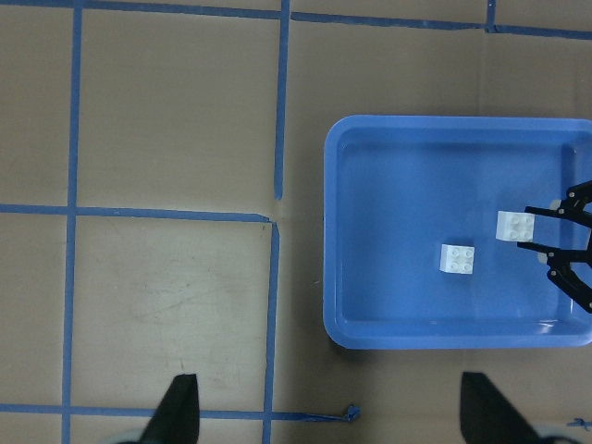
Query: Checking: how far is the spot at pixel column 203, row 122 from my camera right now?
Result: About 19.9 in.
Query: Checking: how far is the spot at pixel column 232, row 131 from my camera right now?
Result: About 20.0 in.
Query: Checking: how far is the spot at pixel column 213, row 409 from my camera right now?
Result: About 20.4 in.
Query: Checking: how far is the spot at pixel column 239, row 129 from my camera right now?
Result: About 20.0 in.
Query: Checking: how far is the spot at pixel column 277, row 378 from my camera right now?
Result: About 20.4 in.
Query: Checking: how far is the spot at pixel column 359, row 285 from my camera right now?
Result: About 20.4 in.
